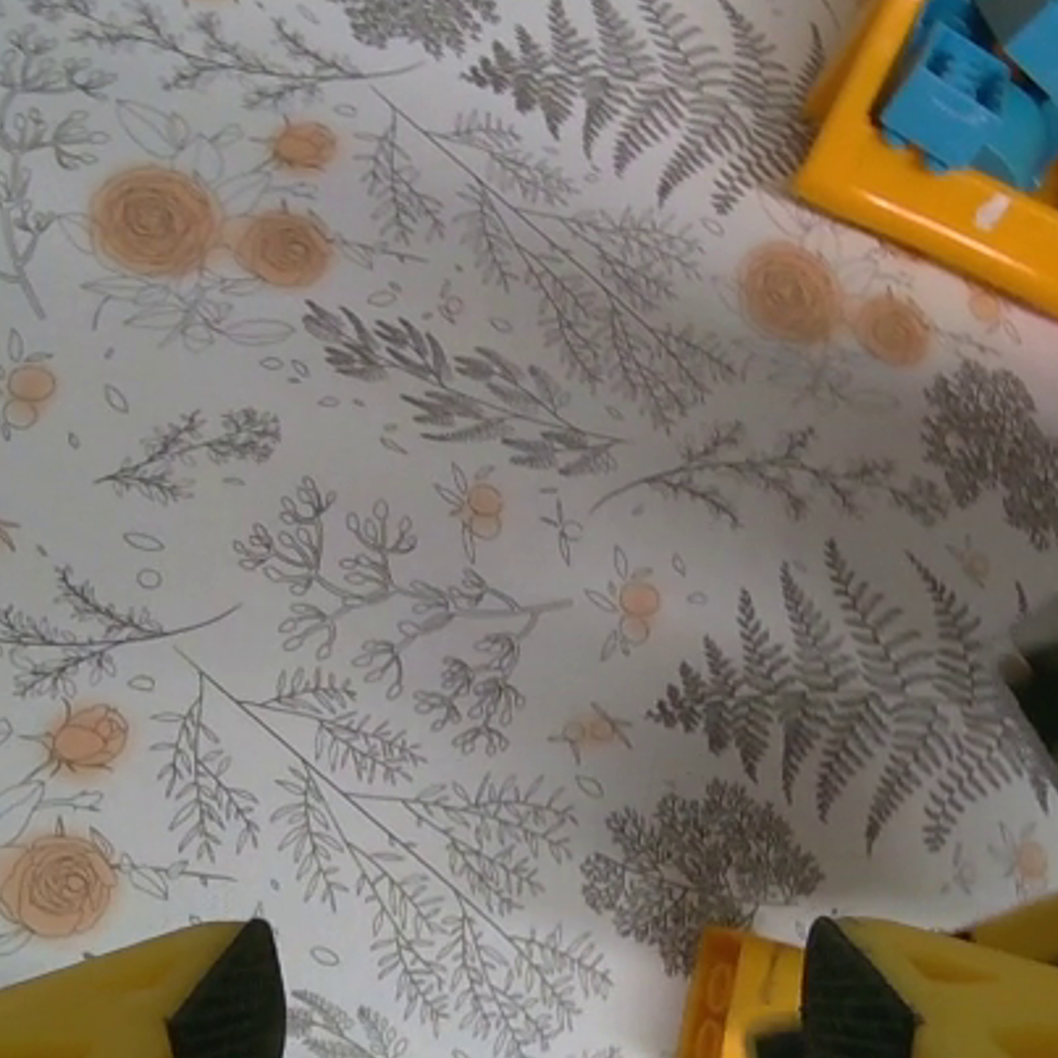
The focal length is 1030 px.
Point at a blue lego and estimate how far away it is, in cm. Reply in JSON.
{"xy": [943, 111], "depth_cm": 31.5}
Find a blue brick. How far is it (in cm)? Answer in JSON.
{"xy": [1048, 27], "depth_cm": 34.6}
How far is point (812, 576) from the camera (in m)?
0.341
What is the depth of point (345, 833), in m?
0.291
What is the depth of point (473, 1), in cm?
36.6
